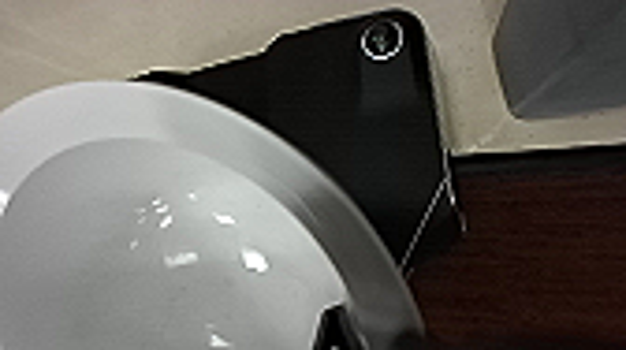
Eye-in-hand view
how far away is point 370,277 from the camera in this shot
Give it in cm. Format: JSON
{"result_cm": 11.8}

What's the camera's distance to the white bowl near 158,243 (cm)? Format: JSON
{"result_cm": 16.9}

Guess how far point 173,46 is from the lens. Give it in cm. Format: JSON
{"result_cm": 90.5}

